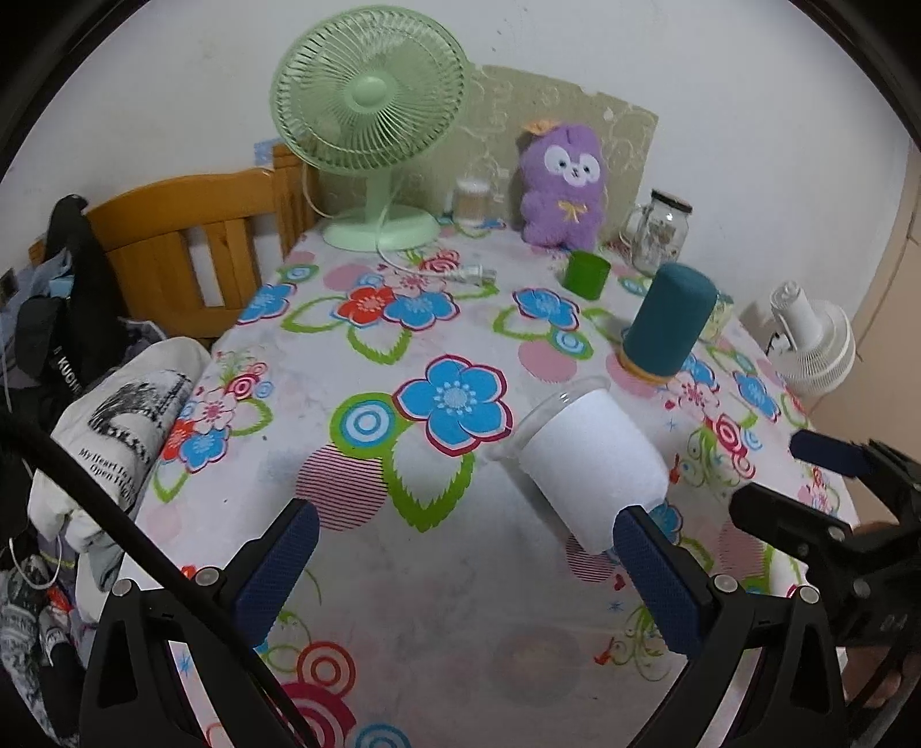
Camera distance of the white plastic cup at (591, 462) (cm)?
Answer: 16.3
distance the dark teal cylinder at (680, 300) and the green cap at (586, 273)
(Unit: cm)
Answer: 15.2
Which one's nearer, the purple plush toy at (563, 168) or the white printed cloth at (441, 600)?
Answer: white printed cloth
